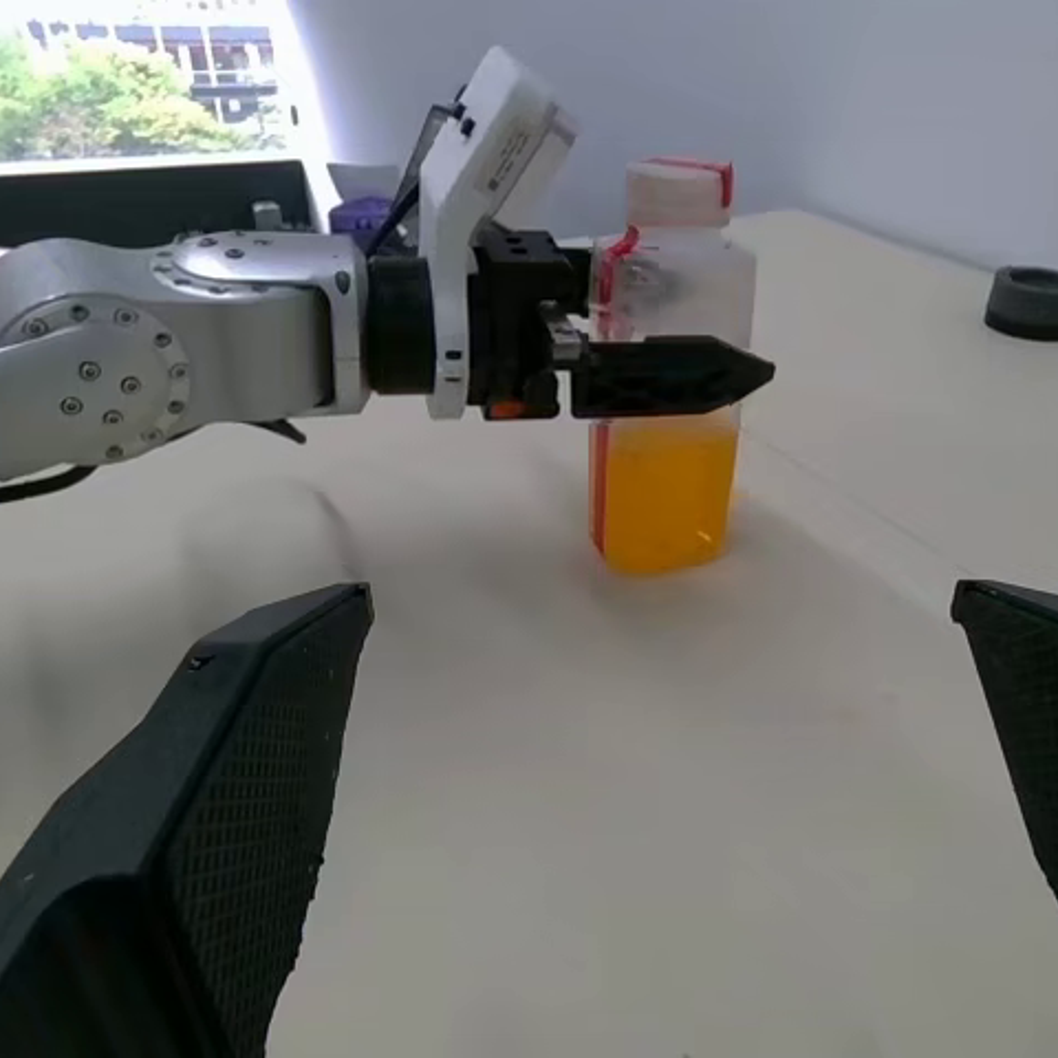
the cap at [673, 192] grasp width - 2.1 centimetres
